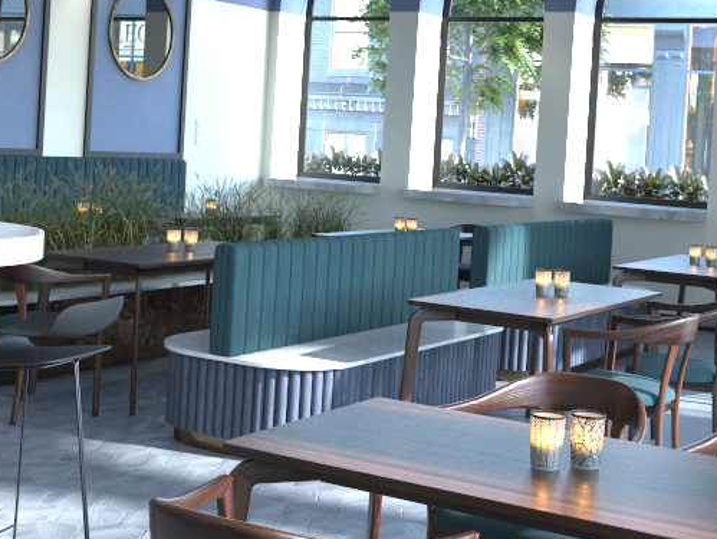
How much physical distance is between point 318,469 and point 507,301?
3123 mm

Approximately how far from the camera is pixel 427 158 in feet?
40.7

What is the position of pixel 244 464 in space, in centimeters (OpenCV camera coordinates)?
(-26, 44, 293)

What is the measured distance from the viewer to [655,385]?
5466 mm

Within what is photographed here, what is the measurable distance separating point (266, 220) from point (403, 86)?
9.39 feet

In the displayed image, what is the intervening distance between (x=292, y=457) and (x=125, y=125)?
28.8 feet

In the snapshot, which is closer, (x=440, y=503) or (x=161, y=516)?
(x=161, y=516)

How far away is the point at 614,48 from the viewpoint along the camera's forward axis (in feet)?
37.7

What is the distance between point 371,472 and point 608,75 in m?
9.36

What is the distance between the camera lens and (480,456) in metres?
2.92

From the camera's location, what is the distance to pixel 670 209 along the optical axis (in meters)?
10.8

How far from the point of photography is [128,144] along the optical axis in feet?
37.0

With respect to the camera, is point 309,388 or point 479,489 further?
point 309,388

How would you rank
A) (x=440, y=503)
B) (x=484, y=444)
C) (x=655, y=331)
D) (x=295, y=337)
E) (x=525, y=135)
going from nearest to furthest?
(x=440, y=503), (x=484, y=444), (x=655, y=331), (x=295, y=337), (x=525, y=135)

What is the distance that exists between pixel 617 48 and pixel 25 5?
17.1ft

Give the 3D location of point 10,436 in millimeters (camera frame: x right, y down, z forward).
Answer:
(-1587, 755, 5953)

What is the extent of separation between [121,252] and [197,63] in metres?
5.29

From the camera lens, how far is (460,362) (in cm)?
675

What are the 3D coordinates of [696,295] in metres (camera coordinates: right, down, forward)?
(2.86, 0.22, 10.76)

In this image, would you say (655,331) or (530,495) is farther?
(655,331)

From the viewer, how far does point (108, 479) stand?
17.5 ft

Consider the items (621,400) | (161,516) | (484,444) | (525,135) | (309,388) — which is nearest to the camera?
(161,516)

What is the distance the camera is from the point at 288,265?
6.01 metres
